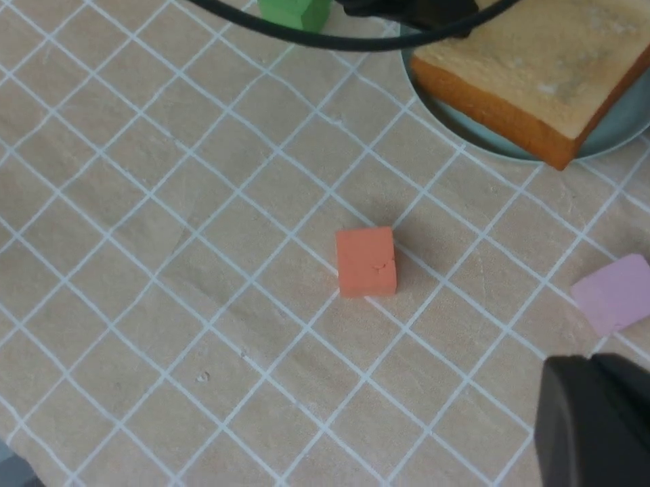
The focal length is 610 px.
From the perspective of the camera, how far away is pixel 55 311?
406 millimetres

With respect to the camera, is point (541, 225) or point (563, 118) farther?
point (541, 225)

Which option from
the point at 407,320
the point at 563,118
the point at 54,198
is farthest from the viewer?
the point at 54,198

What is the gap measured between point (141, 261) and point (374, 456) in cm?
19.6

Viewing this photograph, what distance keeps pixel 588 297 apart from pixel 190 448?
0.26m

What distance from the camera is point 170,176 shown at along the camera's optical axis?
42.7cm

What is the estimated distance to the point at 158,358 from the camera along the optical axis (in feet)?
1.28

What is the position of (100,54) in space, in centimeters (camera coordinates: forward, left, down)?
(45.8, 16.4, -13.8)

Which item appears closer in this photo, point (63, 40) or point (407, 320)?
point (407, 320)

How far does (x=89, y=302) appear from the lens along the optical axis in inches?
15.98

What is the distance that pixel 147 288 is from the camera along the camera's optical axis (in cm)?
40.5

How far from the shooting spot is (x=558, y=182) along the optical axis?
40.3cm

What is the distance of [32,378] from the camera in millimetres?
395

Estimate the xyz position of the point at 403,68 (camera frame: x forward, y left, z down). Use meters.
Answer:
(0.433, -0.055, -0.123)

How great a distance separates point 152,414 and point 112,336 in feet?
0.19

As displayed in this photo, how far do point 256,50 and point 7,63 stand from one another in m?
0.18

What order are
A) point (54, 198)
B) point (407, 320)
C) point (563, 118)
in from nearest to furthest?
point (563, 118)
point (407, 320)
point (54, 198)

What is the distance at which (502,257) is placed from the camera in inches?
15.46

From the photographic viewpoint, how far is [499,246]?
394 millimetres

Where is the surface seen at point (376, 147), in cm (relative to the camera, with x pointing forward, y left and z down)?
(42.1, -3.6, -6.6)

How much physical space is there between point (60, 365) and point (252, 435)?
0.13m

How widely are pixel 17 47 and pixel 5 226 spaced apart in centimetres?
14.0
